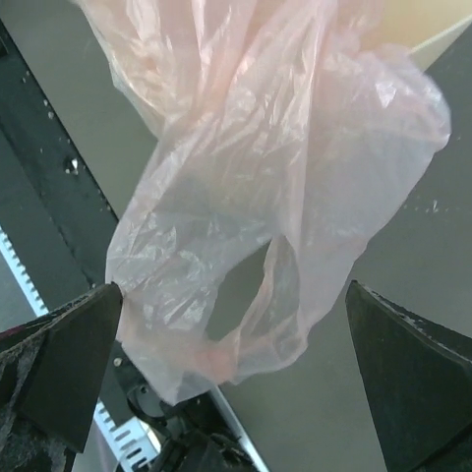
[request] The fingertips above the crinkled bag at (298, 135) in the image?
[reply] No.
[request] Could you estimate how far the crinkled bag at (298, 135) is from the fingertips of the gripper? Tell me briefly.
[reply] Close to 6.4 cm.
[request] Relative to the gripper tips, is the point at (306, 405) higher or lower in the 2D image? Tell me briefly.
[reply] In the 2D image, the point at (306, 405) appears lower than the gripper tips.
